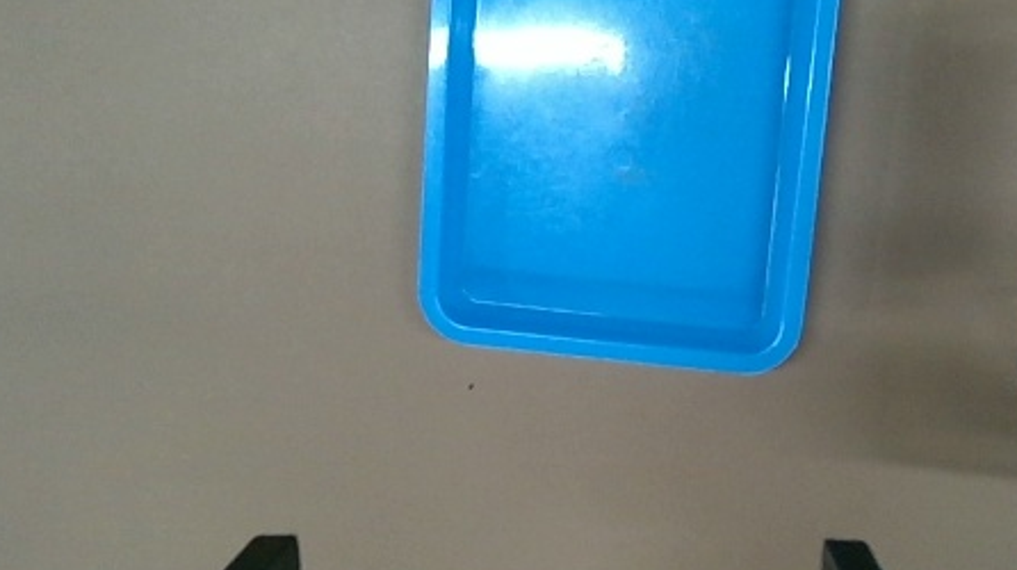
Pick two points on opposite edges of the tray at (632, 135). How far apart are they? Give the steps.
True size ≈ 26.4 cm
Edges: (428, 94), (826, 120)
Size in the image = sqrt((826 - 428)^2 + (120 - 94)^2) = 399 px
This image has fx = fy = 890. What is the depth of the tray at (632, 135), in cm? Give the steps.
Distance from the camera = focal length * true size / size in the image = 890 * 26.4 / 399 = 58.9 cm
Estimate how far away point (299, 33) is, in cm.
62.4
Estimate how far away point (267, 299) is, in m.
0.657
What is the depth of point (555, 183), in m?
0.621
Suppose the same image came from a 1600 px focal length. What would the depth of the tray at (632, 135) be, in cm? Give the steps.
Distance from the camera = focal length * true size / size in the image = 1600 * 26.4 / 399 = 105.9 cm
